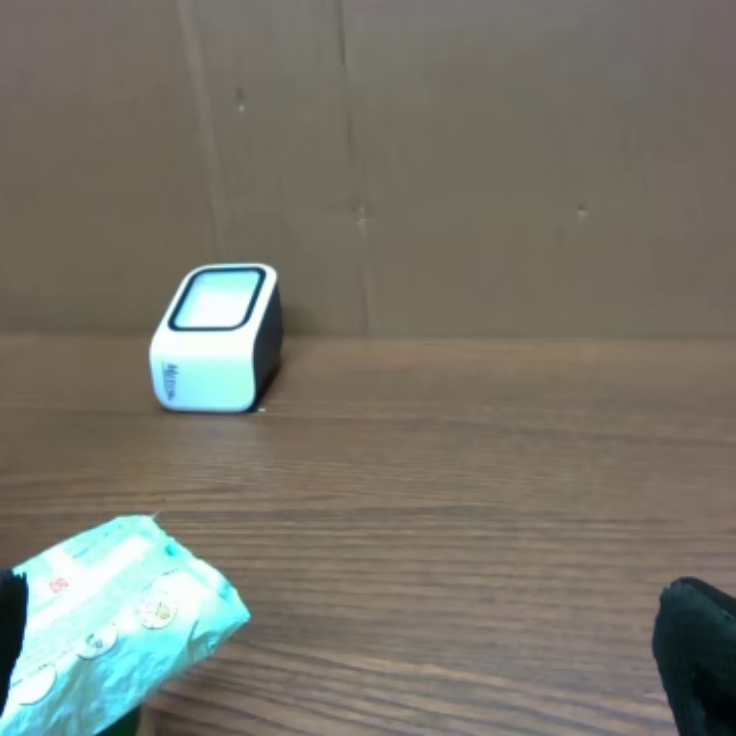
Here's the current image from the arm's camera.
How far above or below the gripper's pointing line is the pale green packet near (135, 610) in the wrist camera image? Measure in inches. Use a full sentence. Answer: For the arm to point straight at the pale green packet near (135, 610), its up/down shift in the gripper's own frame is 3.7 inches down.
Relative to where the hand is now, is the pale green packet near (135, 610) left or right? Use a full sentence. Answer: Measured against the claw, the pale green packet near (135, 610) lies left.
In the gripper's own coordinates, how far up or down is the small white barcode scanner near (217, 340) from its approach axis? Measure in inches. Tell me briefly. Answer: Move 5.0 inches down.
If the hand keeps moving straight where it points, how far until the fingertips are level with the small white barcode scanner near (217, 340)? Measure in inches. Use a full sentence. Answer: Projected onto the approach axis, the distance from the fingertips to the small white barcode scanner near (217, 340) comes to 16.2 inches.
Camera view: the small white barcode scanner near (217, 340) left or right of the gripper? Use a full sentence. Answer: Relative to my fingers, the small white barcode scanner near (217, 340) is on my left.
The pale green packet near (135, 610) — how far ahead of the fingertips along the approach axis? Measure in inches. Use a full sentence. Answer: The gripper's remaining advance to be level with the pale green packet near (135, 610) is 3.7 inches.
